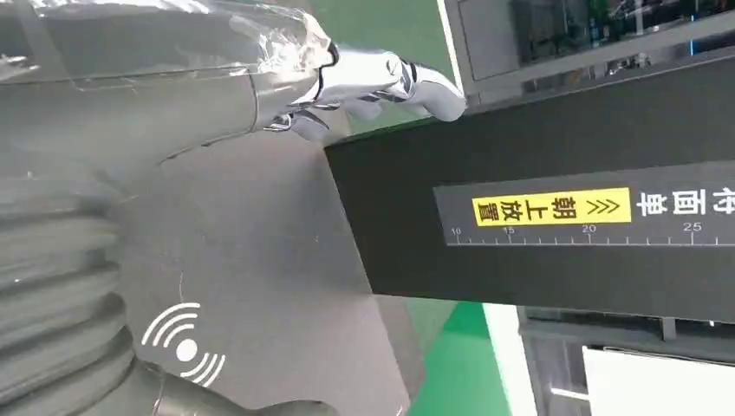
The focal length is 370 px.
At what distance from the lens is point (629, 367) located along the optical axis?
2181mm

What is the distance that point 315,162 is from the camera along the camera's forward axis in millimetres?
300

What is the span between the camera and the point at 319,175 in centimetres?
30.1

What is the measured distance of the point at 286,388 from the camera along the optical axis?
260 millimetres

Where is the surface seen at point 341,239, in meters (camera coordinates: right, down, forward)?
(-0.027, 0.025, 0.318)

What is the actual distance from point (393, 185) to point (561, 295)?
138mm

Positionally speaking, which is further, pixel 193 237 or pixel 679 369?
pixel 679 369

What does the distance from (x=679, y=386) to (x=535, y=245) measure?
260.5 centimetres

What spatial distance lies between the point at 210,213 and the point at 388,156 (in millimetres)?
128

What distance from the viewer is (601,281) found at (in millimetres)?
226

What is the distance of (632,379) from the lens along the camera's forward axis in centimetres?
218.8

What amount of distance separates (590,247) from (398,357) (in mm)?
229

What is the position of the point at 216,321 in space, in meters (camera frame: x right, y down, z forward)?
(-0.094, 0.066, 0.220)

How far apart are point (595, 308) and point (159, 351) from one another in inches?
10.16

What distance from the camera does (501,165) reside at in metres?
0.23

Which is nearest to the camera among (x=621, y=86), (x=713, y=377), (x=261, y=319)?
(x=621, y=86)

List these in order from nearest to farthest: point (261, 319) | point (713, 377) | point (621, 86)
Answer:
1. point (621, 86)
2. point (261, 319)
3. point (713, 377)

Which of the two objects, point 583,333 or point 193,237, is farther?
point 583,333

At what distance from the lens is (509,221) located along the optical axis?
0.24m

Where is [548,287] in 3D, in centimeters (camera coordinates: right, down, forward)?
(11.6, 5.2, 24.7)

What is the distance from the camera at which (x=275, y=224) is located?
10.26 inches

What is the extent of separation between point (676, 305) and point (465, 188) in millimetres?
137

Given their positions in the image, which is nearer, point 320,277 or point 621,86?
point 621,86
